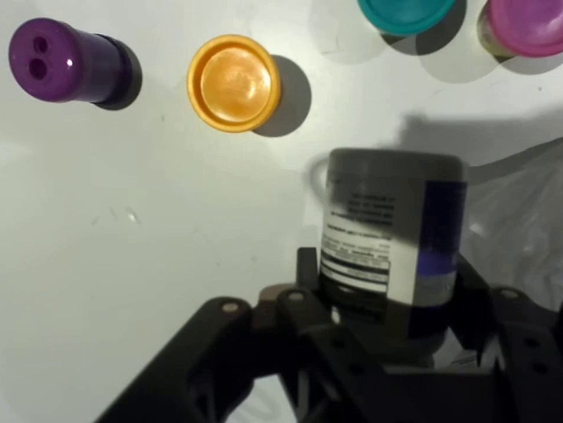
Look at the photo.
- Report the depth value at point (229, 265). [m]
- 0.319 m
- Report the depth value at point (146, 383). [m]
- 0.090 m
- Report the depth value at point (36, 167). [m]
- 0.332 m
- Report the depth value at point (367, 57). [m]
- 0.267 m
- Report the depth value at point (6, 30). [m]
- 0.310 m
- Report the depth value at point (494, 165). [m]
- 0.267 m
